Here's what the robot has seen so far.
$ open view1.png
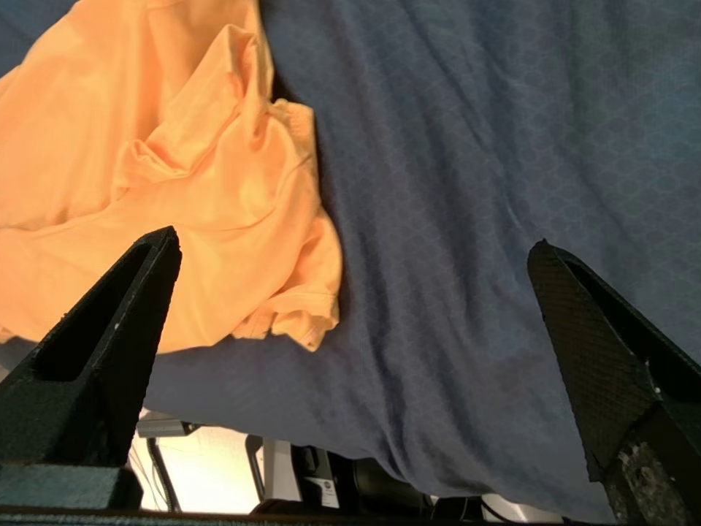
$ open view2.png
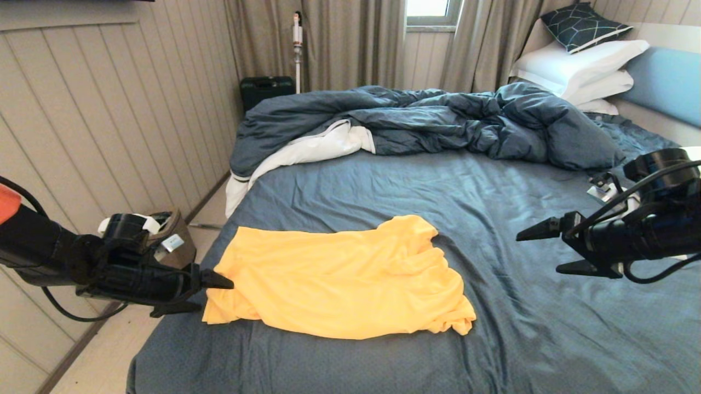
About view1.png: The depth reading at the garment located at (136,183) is thirty-five centimetres.
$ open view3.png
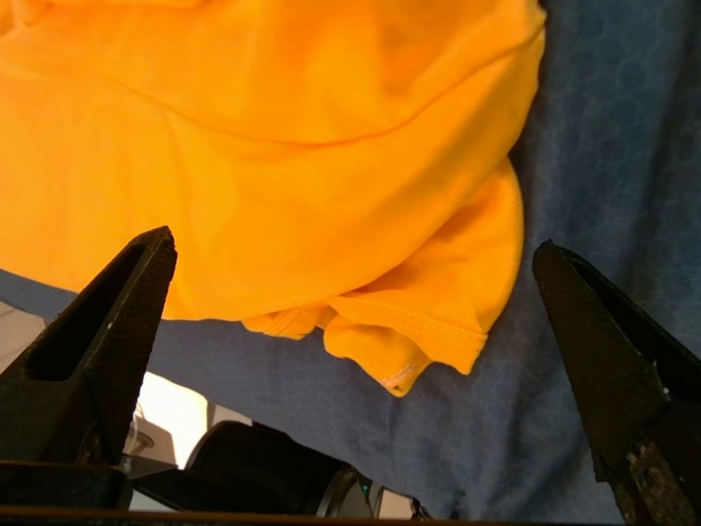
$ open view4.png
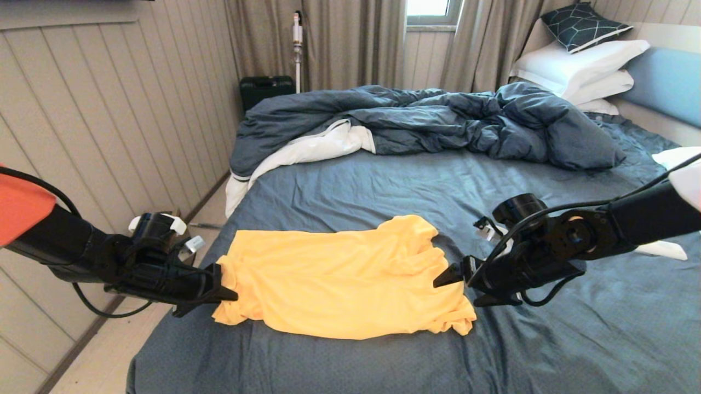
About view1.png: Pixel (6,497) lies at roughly five centimetres from the camera.
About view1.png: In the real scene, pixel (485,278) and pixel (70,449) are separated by twenty-two centimetres, point to point.
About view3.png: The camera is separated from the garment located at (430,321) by fourteen centimetres.
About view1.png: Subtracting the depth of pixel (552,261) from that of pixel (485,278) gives thirteen centimetres.
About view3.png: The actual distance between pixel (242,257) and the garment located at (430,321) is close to seven centimetres.
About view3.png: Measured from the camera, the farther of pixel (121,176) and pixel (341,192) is pixel (121,176).
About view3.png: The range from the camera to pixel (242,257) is seventeen centimetres.
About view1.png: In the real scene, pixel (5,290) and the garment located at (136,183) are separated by twenty-six centimetres, point to point.
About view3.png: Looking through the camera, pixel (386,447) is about twenty-one centimetres away.
